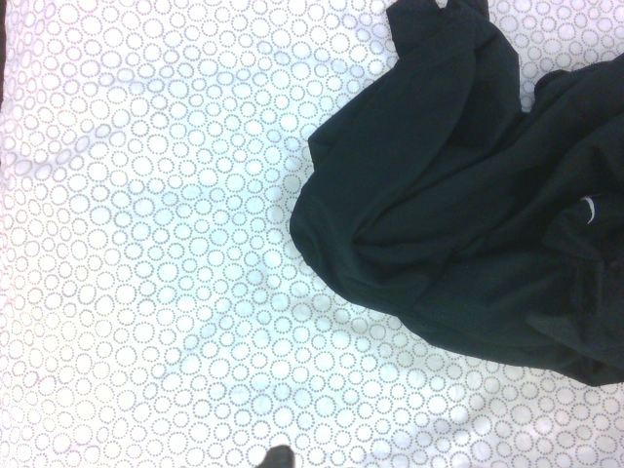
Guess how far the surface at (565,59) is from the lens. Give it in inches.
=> ~19.3 inches
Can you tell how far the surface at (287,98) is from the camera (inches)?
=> ~18.8 inches
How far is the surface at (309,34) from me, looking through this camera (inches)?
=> ~18.9 inches
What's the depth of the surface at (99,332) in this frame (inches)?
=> ~18.4 inches
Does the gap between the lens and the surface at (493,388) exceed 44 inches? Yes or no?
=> No
